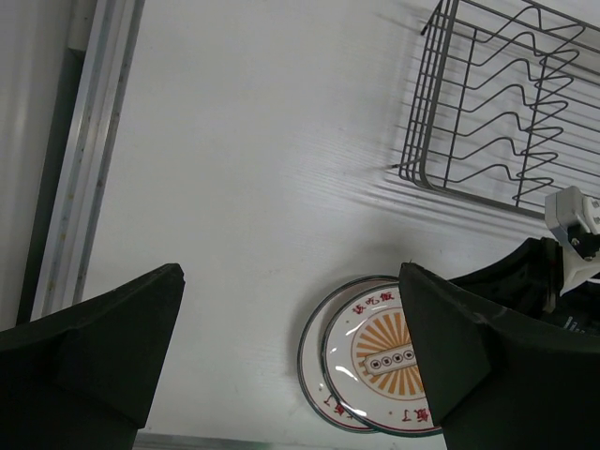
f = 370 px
Which one is more in the foreground, the surface at x=553, y=425 or the surface at x=103, y=53? -> The surface at x=553, y=425.
Which is closer: the surface at x=112, y=62, the surface at x=401, y=136? -> The surface at x=112, y=62.
Can you tell how far the surface at x=102, y=86 is from the camera? -> 15.7 inches.
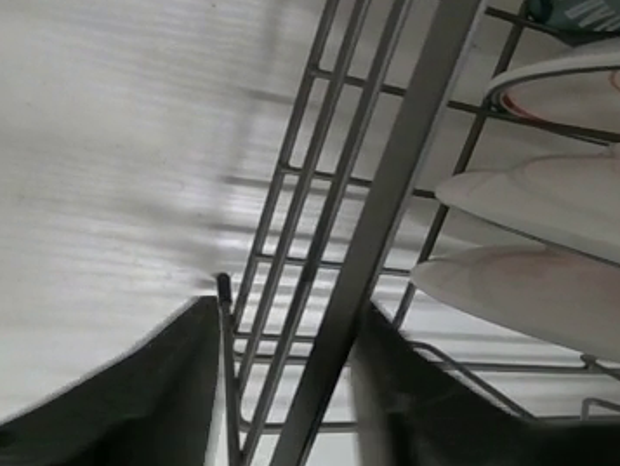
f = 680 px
Which one is more in the foreground, the surface at x=139, y=223 or the surface at x=117, y=404? -> The surface at x=117, y=404.
Which is closer: the surface at x=200, y=80, the surface at x=389, y=437? -> The surface at x=389, y=437.
Can you tell how far the surface at x=174, y=223 is from the camera? -> 8.7 inches.
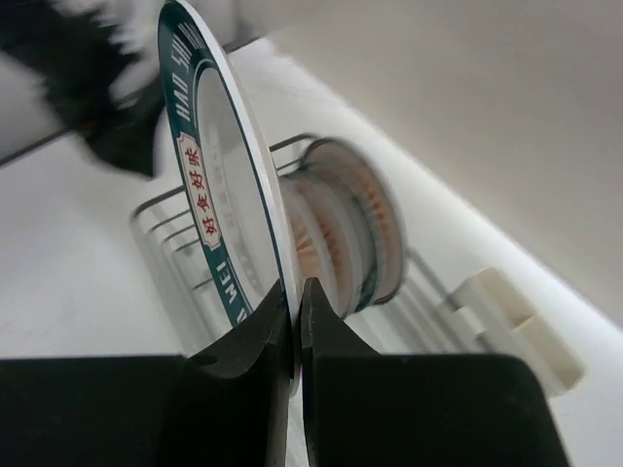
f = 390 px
Which one is more in the foreground, the surface at x=168, y=414 or the surface at x=572, y=253? -> The surface at x=168, y=414.
Which is closer: the surface at x=551, y=348, the surface at x=173, y=63? -> The surface at x=173, y=63.
Can you tell how far the surface at x=380, y=129 is from the camera? -> 25.5 inches.
